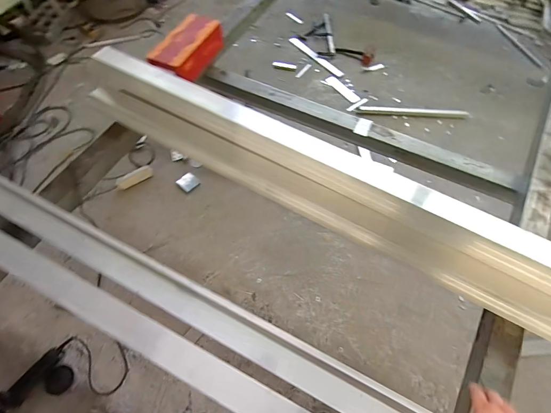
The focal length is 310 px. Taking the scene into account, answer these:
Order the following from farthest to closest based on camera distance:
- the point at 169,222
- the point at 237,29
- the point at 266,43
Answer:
the point at 266,43 > the point at 237,29 > the point at 169,222

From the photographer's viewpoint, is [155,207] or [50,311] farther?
[155,207]

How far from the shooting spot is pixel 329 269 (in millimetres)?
1375

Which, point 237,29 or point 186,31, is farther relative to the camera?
point 237,29

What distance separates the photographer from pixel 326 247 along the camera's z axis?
1415 mm

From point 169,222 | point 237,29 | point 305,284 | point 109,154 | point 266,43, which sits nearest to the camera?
point 109,154

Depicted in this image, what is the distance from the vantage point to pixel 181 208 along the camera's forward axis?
155.5cm

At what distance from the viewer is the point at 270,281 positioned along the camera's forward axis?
4.433 ft

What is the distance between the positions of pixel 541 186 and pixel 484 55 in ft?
5.185

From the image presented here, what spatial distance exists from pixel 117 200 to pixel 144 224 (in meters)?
0.187

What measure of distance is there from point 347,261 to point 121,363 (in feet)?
3.255

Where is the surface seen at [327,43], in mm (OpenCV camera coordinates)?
(371, -1151, 2200)

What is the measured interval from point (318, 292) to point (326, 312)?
85 millimetres

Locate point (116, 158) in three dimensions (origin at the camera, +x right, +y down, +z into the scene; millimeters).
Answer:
(-641, -192, 1254)

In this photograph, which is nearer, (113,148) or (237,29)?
(113,148)

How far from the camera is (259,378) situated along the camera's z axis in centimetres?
116.8

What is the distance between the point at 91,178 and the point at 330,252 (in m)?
1.014

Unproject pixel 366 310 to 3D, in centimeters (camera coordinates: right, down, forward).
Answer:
(36.6, 42.0, 125.3)

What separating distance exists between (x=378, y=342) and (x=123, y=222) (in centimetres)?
122.9

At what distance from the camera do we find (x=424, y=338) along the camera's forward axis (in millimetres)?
1249

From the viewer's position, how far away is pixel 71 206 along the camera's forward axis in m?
1.103

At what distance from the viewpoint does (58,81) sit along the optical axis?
185.7cm

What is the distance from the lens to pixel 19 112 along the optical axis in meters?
1.785
